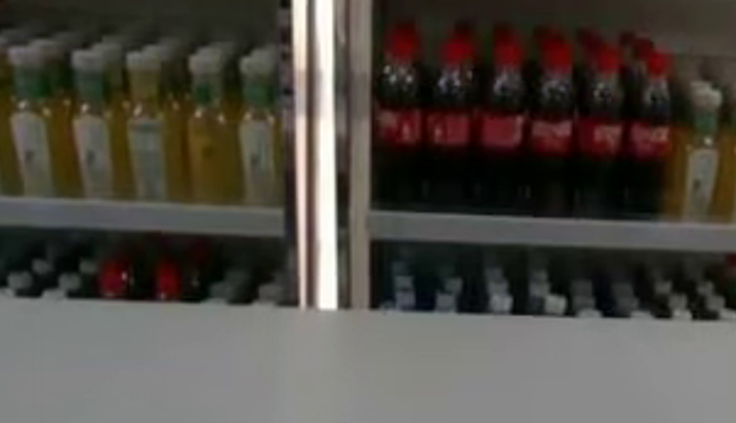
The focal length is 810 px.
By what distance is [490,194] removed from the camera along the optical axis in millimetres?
1168

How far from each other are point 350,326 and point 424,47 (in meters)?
0.903

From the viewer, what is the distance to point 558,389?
517 millimetres

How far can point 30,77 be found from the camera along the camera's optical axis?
1195 mm

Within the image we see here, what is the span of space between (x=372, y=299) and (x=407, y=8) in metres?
0.494

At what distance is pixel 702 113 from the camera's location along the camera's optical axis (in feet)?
3.591

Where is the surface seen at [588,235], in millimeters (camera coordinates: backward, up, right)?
(-1129, -33, 314)

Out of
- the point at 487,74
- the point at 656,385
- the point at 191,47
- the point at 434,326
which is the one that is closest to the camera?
the point at 656,385

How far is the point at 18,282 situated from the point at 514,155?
2.464ft

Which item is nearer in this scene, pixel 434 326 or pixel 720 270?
pixel 434 326

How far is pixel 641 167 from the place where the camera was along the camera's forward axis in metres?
1.130

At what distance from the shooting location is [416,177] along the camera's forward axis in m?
1.179

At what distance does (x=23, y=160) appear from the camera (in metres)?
1.211

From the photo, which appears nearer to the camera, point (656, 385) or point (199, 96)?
point (656, 385)

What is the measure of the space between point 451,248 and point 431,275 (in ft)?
0.228

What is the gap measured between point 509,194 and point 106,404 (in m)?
0.758

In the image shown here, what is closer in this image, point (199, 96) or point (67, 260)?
point (199, 96)

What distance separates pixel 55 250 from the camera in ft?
4.741

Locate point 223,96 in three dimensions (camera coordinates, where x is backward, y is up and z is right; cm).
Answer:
(-118.6, 15.1, -18.5)

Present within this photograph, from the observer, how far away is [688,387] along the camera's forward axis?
1.683ft

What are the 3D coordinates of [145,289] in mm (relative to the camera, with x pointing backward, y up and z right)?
(-1285, -120, -319)

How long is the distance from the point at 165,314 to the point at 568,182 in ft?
2.260

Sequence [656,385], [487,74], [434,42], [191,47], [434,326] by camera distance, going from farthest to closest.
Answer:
[434,42] > [191,47] > [487,74] > [434,326] > [656,385]
